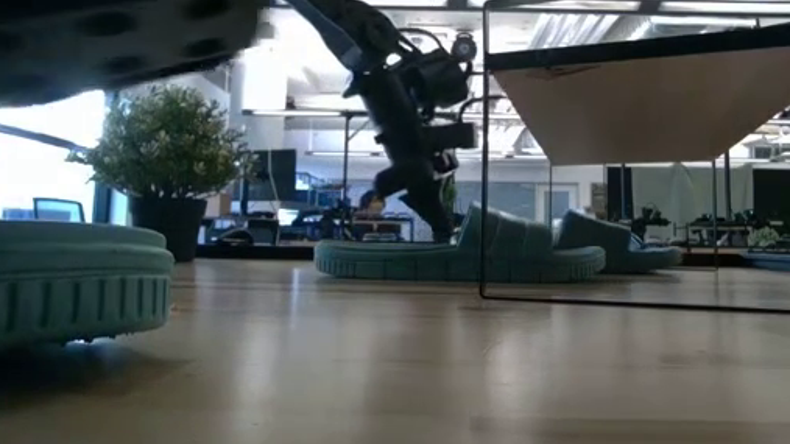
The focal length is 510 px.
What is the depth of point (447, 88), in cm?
64.7
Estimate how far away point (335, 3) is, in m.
0.580
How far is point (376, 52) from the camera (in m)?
0.597
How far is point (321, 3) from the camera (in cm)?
57.0
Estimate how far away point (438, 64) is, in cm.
64.7
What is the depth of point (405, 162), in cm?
53.7
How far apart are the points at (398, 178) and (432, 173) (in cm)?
3.8
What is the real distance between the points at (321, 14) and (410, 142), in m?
0.174
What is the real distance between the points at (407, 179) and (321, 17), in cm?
21.1
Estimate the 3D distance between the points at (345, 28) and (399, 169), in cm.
17.5
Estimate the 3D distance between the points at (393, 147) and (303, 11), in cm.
18.5
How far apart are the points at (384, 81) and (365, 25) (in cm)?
6.6
